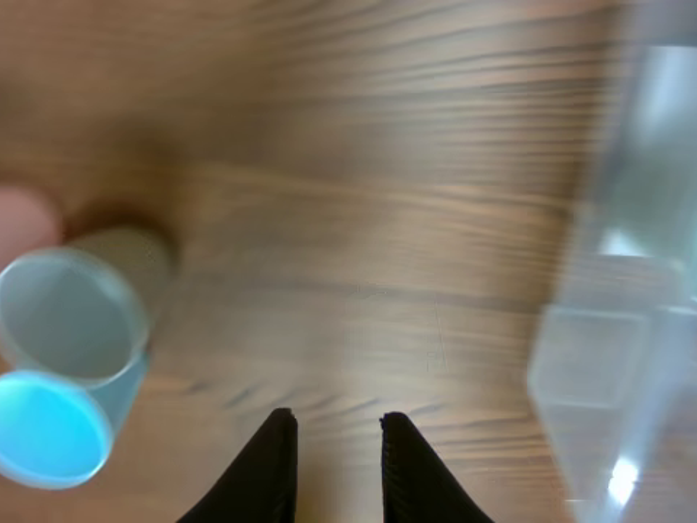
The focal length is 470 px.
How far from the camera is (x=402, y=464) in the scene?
0.236 feet

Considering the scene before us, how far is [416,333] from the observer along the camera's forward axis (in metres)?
0.332

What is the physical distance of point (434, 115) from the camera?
280mm

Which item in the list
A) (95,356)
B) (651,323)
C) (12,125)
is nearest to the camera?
(95,356)

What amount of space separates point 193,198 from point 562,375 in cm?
28.6

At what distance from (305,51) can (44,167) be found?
0.179m

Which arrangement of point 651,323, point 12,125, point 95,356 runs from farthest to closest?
point 651,323 > point 12,125 > point 95,356

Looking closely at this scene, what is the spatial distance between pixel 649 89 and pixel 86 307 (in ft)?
1.112

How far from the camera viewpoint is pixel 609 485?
381 millimetres

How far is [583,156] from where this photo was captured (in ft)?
0.942

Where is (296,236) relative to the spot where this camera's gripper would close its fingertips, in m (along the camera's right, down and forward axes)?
(-0.032, -0.051, 0.212)

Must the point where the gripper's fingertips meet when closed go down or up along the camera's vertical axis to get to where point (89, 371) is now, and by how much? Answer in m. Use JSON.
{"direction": "down", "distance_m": 0.025}

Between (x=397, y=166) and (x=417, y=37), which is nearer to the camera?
(x=417, y=37)

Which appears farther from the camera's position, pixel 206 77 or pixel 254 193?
pixel 254 193

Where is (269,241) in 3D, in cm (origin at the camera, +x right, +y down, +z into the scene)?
(-5.2, -1.3, 30.9)

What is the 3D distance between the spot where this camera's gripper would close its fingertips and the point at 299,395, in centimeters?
26.7

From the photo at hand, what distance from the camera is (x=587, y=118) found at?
0.280 meters

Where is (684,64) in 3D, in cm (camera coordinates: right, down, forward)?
(19.1, -11.2, 26.8)

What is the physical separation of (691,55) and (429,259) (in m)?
0.188

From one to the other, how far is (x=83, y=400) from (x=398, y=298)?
0.198 metres

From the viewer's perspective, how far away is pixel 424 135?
0.284m

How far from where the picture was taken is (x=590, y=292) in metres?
0.320

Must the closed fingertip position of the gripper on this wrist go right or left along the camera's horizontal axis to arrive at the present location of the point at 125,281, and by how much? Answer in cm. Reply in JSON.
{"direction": "left", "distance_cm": 11.0}

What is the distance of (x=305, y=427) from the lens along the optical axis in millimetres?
362

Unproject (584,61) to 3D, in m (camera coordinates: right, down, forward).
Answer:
(0.134, -0.114, 0.269)

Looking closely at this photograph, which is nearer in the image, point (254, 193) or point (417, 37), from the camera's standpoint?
point (417, 37)

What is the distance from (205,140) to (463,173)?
15.9cm
